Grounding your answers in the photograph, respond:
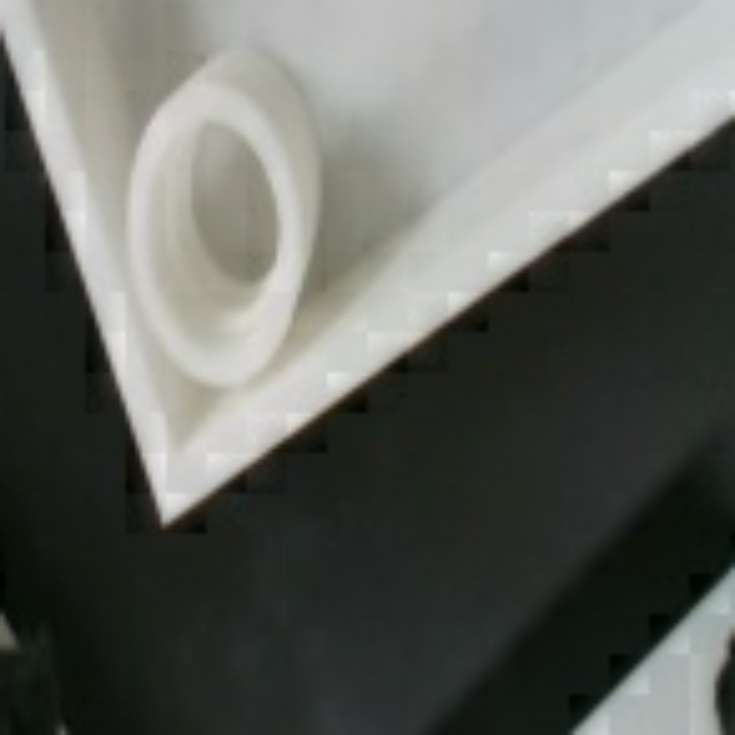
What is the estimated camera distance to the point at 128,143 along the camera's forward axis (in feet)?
0.54

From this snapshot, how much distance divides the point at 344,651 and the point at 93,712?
2.59 inches

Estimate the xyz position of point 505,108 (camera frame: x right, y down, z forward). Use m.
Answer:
(0.028, -0.030, 0.162)

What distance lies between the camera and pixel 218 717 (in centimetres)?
20.1

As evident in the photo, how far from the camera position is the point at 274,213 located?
17.1cm

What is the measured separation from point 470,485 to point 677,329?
4.8 cm

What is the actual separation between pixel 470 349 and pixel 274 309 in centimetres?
4.8

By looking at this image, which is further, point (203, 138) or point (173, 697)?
point (173, 697)

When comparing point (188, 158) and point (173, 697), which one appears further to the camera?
point (173, 697)

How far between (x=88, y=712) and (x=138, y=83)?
0.09 m

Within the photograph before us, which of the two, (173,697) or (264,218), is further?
(173,697)

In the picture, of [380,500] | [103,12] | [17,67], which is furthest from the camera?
[380,500]

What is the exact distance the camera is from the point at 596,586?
0.18 m

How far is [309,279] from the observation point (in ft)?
0.57

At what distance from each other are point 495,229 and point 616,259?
0.133ft

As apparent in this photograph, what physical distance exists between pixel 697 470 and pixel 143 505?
126 mm

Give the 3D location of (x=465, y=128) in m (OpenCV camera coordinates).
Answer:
(0.020, -0.028, 0.164)

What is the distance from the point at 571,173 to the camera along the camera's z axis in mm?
137

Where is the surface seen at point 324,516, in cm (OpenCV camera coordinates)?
(-1.0, 1.9, 18.7)

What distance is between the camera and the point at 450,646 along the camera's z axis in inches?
7.53

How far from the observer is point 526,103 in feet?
0.53

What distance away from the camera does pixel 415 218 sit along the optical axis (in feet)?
0.55

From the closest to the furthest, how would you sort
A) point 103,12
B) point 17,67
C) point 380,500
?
1. point 17,67
2. point 103,12
3. point 380,500
